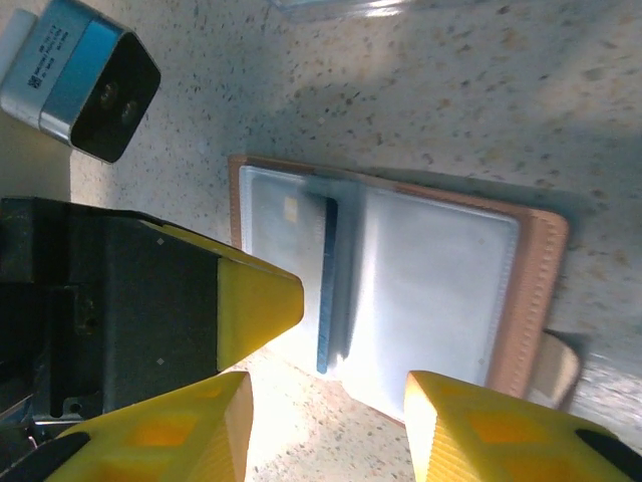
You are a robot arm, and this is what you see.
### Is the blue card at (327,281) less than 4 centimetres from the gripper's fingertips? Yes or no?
no

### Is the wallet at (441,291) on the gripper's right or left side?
Should be right.

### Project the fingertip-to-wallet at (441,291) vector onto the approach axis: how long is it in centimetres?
5 centimetres more.

